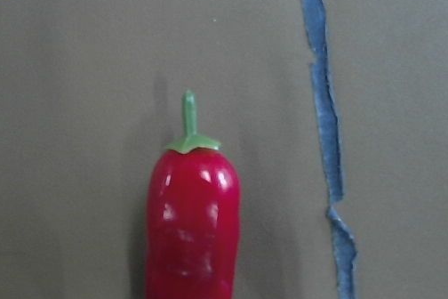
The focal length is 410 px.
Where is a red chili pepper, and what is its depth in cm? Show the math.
Pixel: (193, 207)
Edges: (148, 205), (238, 207)
Apparent span = √((238 − 148)² + (207 − 205)²) = 90 px
Real span ≈ 3.1 cm
Distance from the camera = focal length × real span ÷ apparent span = 410 × 3.1 ÷ 90 = 14.1 cm
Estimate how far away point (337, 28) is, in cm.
17.6
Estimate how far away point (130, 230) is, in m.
0.167
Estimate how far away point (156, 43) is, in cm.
17.6
